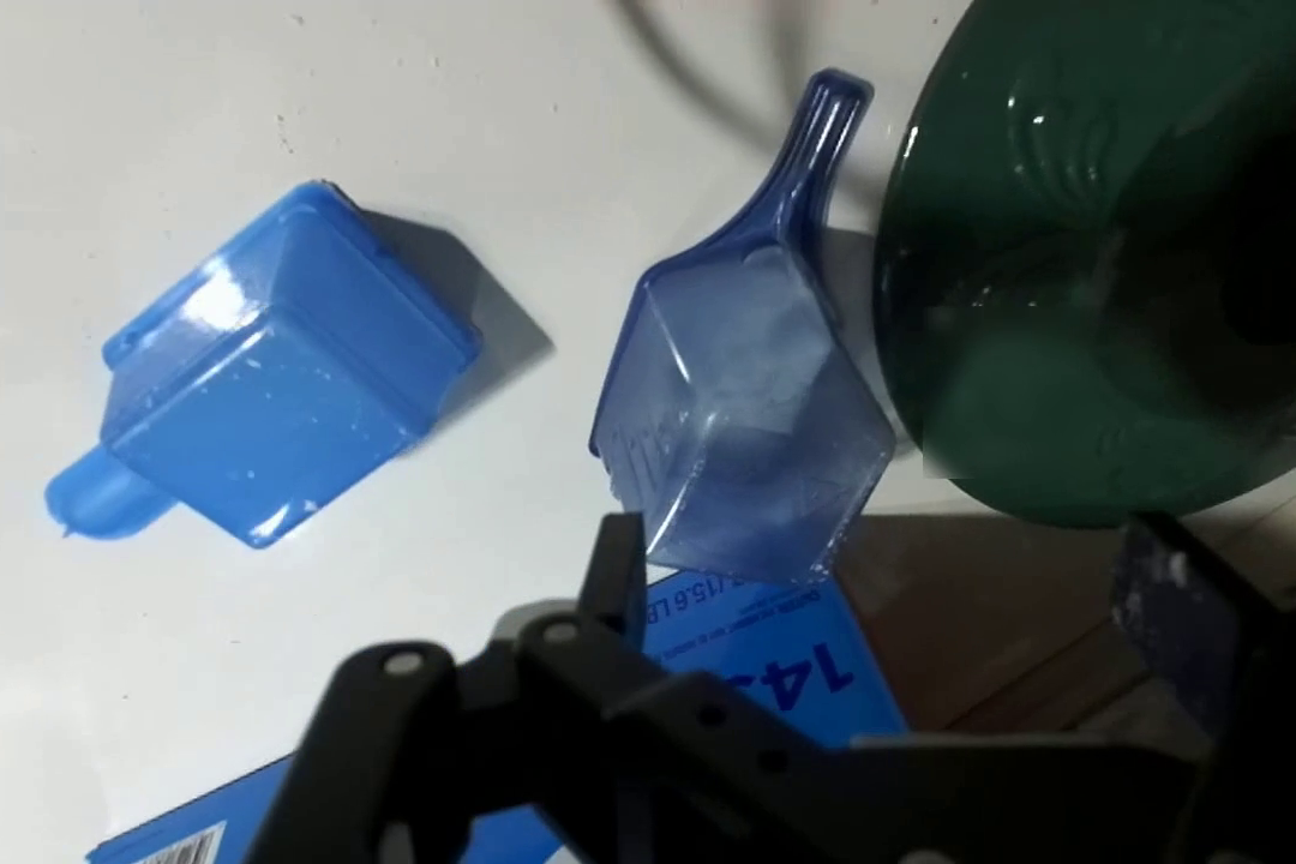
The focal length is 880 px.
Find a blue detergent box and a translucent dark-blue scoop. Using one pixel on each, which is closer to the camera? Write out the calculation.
Blue detergent box: at (774, 653), depth ~ 26.5 cm
Translucent dark-blue scoop: at (744, 407), depth ~ 19.9 cm
Compare the depths: 19.9 < 26.5
Answer: translucent dark-blue scoop
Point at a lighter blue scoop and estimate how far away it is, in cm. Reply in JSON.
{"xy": [270, 373], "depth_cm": 19.3}
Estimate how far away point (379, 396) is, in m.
0.204
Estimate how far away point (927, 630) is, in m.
0.365
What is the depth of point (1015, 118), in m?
0.238
